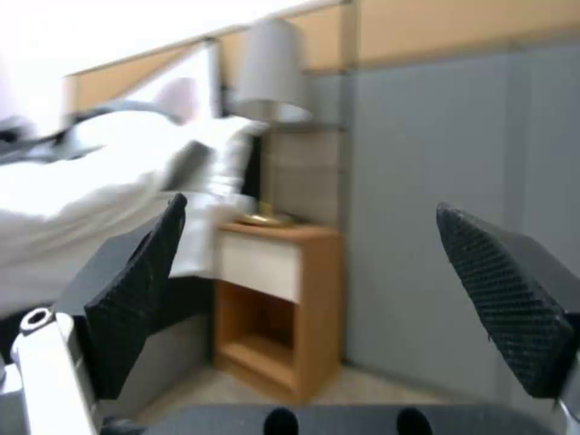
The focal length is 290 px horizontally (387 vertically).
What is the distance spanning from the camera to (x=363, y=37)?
1.121m

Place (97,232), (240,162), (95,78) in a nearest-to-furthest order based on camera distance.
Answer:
(97,232) → (240,162) → (95,78)

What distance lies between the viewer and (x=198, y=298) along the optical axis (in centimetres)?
106.1

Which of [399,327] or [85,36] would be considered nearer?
[399,327]

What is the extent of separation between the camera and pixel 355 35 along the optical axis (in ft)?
3.730

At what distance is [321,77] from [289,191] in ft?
1.257

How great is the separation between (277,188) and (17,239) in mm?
911

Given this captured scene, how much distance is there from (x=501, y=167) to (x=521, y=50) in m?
0.265

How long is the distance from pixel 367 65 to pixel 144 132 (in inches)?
31.73

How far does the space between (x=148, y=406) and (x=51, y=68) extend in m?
2.356

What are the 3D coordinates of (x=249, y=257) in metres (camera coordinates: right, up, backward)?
(-0.141, -0.103, -1.014)

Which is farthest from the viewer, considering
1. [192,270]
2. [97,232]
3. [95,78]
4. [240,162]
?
[95,78]

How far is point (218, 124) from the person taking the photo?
51.31 inches

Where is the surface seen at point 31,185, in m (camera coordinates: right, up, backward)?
(-0.541, 0.049, -0.609)

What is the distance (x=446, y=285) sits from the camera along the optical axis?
0.996 meters

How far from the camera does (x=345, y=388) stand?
1.005 metres

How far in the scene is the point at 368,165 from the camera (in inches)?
44.15

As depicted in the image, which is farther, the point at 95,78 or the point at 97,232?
the point at 95,78

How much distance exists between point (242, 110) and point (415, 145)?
66.4cm

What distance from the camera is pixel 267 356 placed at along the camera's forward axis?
105.6 centimetres

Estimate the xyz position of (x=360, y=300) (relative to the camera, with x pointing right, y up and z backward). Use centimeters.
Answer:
(27.1, -24.4, -114.8)

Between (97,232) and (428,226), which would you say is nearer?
(97,232)

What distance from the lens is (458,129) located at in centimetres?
96.6
